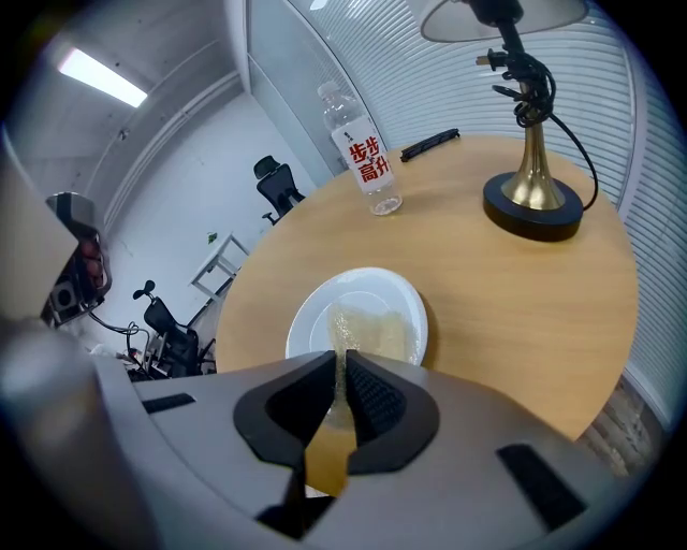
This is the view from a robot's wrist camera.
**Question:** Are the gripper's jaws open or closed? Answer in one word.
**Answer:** Closed

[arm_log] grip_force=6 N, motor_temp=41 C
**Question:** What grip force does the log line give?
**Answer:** The log line gives a grip force of 6 N.

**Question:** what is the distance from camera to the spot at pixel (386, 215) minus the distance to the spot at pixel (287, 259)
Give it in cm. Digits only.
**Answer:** -9.6

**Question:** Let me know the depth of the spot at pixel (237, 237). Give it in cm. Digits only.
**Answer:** 264.7

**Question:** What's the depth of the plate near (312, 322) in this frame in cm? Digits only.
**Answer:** 18.6

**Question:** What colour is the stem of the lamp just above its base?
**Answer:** Gold or brass

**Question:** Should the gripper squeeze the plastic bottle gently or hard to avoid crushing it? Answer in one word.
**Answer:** Gently

